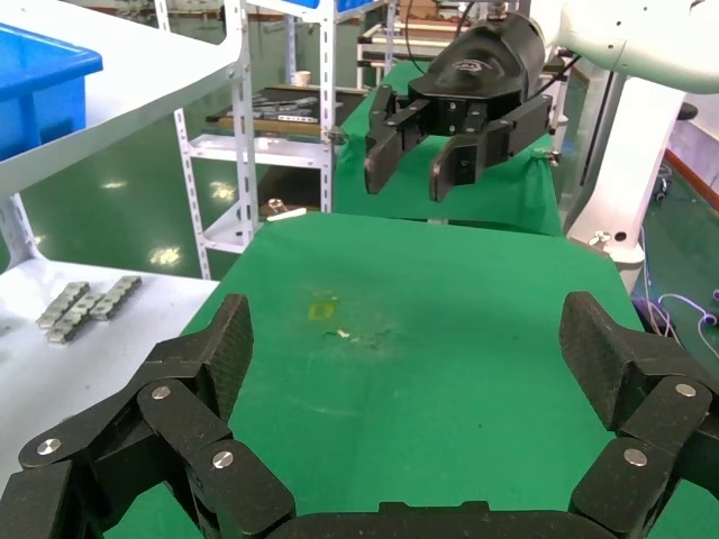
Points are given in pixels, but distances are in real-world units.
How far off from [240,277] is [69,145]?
33.4 centimetres

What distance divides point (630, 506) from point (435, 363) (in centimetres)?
51.2

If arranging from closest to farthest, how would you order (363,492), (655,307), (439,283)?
(363,492), (439,283), (655,307)

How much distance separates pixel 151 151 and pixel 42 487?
3.562 meters

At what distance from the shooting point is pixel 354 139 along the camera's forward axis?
128.4 centimetres

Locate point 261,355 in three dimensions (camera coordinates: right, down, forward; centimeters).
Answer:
(-11.5, 10.1, 57.7)

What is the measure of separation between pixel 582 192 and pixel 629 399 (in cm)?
184.9

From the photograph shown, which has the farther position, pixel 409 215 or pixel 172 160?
pixel 172 160

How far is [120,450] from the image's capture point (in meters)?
0.098

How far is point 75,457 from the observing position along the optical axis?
9.3 centimetres

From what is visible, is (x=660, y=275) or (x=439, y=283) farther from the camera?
(x=660, y=275)

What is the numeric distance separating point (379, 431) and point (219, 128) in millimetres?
1317

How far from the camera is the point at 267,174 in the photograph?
279.8cm

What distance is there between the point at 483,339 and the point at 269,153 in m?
1.000

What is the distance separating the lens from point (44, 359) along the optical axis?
689mm

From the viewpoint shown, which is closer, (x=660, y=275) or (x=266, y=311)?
(x=266, y=311)

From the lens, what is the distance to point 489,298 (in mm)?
689

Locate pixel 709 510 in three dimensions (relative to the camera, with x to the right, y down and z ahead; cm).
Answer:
(31.8, 21.9, 42.9)

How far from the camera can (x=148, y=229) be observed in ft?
8.133

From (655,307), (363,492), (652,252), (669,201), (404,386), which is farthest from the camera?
(669,201)

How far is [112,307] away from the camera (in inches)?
30.80

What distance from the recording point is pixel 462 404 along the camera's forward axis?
52.9 cm

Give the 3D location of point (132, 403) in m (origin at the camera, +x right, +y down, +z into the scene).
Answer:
(-0.050, 0.030, 0.108)
